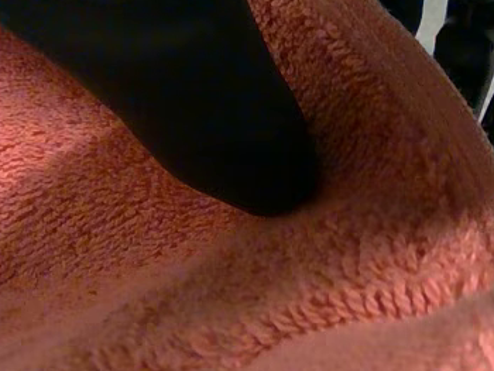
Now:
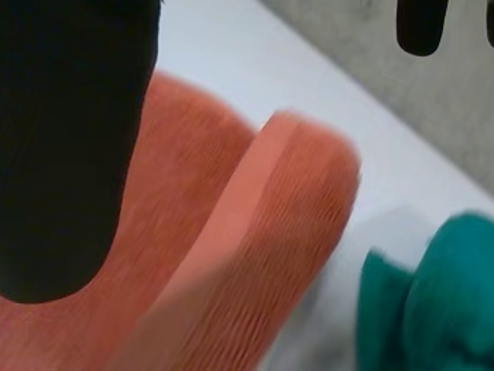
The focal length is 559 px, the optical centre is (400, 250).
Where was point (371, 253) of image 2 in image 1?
out of view
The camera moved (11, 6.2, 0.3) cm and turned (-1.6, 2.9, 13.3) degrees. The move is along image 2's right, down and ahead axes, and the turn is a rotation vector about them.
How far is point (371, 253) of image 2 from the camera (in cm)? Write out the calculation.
In image 1: out of view, so can't triangulate
Depth ≈ 35.9 cm
